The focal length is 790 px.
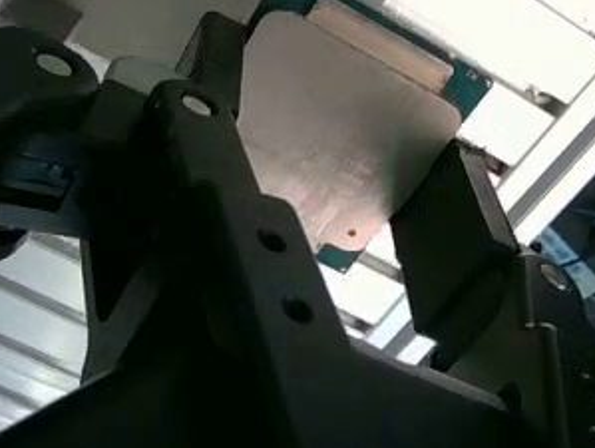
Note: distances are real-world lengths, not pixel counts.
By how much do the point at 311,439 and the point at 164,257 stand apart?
0.111 feet

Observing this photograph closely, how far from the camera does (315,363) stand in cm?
7.4

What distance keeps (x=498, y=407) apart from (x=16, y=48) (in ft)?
0.247

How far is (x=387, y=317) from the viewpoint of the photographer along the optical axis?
43.8 cm

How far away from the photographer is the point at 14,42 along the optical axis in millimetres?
103

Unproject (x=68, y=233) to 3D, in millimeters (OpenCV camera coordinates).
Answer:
(-31, 1, 107)

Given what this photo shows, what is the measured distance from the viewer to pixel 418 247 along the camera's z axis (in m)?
0.146

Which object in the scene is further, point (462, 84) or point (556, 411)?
point (462, 84)

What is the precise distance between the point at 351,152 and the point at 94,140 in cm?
5.8

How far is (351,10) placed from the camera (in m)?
0.134

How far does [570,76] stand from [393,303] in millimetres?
153

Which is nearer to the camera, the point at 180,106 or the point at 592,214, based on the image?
the point at 180,106

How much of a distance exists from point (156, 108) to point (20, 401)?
419mm

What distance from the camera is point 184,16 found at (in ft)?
1.096

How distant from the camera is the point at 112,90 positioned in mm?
112

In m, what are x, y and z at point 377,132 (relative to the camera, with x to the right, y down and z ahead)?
(0.015, -0.017, 0.144)

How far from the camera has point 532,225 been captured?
40.0 cm

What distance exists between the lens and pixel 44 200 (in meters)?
0.103

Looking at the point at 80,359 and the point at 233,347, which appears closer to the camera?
the point at 233,347

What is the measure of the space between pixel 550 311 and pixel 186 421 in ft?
0.194

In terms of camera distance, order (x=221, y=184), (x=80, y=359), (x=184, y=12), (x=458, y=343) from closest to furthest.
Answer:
1. (x=221, y=184)
2. (x=458, y=343)
3. (x=184, y=12)
4. (x=80, y=359)

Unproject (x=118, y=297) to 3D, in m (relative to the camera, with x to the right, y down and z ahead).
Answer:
(-0.023, 0.009, 0.103)

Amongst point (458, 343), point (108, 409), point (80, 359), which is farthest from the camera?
point (80, 359)
